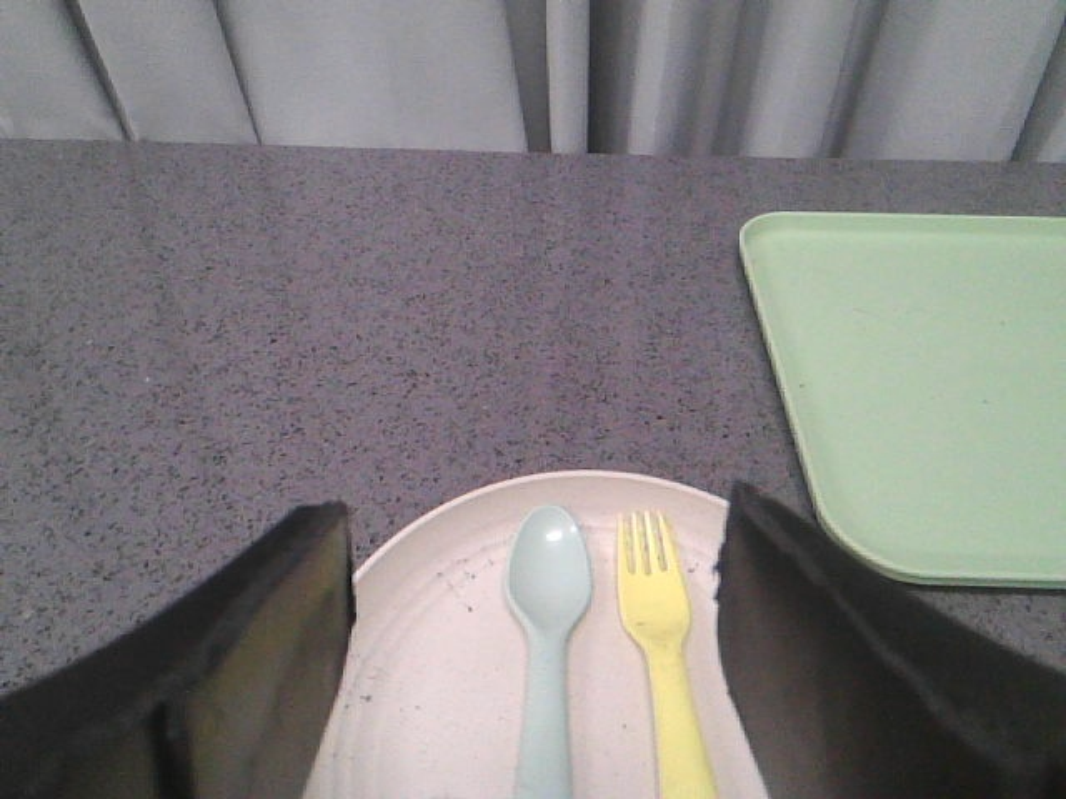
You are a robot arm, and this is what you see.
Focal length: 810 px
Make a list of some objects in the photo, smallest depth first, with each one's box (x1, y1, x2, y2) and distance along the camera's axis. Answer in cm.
- yellow fork: [616, 511, 716, 799]; 30.7 cm
- light blue spoon: [505, 506, 593, 799]; 30.9 cm
- green tray: [740, 213, 1066, 588]; 41.8 cm

